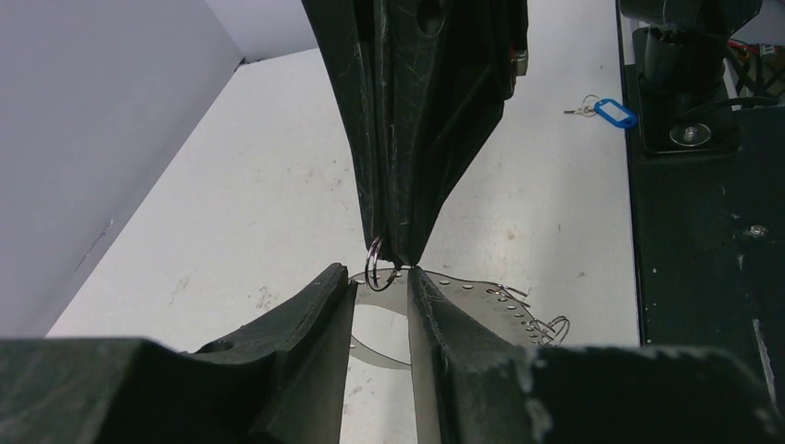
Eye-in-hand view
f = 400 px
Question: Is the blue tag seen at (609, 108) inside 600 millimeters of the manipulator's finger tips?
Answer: Yes.

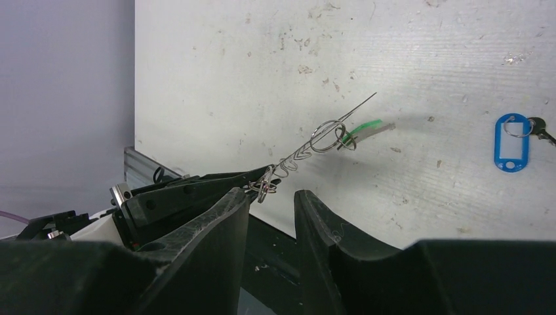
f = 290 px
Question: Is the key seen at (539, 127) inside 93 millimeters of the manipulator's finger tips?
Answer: No.

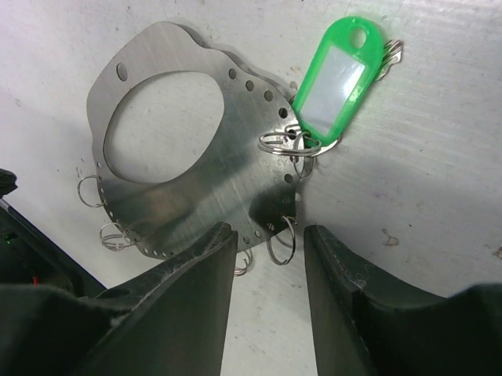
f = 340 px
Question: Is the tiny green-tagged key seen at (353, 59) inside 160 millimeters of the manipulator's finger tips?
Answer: Yes.

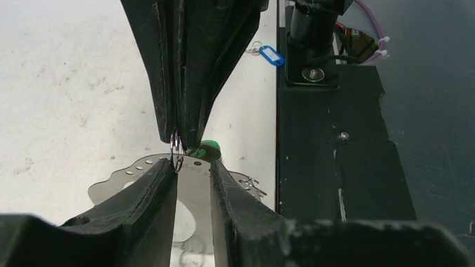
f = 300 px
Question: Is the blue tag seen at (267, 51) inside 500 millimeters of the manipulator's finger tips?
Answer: Yes.

